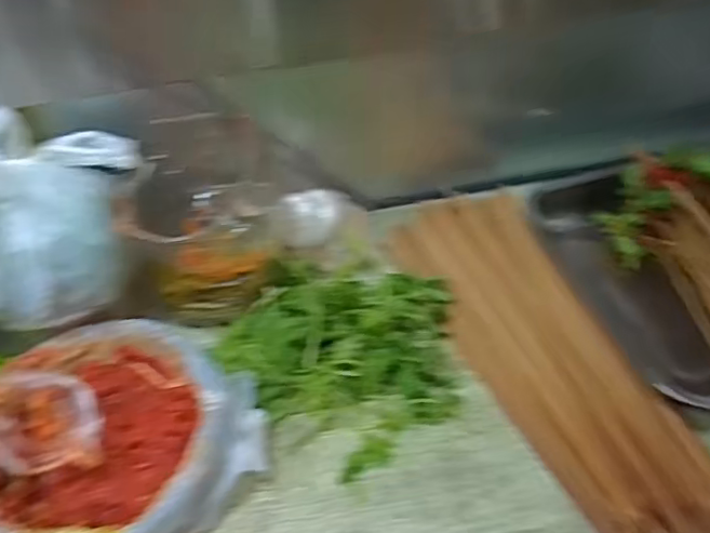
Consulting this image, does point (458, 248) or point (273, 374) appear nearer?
point (273, 374)

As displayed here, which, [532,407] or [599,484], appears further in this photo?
[532,407]

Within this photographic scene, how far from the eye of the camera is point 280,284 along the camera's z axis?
2.051 ft

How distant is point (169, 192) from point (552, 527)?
0.456 m

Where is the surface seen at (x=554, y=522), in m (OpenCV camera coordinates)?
(0.152, 0.198, 0.489)

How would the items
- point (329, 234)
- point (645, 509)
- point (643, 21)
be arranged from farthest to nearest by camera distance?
1. point (643, 21)
2. point (329, 234)
3. point (645, 509)

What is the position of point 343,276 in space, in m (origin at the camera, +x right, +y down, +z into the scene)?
(-0.014, 0.011, 0.638)

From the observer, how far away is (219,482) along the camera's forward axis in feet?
1.542

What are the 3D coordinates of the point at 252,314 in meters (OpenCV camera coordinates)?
(-0.102, 0.047, 0.608)

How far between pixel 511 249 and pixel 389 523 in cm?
32.1

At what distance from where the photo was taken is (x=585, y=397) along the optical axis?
21.69 inches

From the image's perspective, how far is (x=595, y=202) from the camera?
0.741m

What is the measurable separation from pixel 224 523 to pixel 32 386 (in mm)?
197

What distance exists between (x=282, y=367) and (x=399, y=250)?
21.6 cm

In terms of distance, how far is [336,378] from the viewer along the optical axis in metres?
0.566

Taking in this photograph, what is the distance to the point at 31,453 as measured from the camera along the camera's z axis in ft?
1.531

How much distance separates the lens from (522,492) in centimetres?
50.8

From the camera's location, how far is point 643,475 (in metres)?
0.500

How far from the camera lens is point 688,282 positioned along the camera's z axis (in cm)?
60.5

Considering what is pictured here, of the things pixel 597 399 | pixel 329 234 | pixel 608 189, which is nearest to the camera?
pixel 597 399

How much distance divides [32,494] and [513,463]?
400 mm

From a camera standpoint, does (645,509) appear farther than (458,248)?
No

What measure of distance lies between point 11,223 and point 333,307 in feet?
0.968
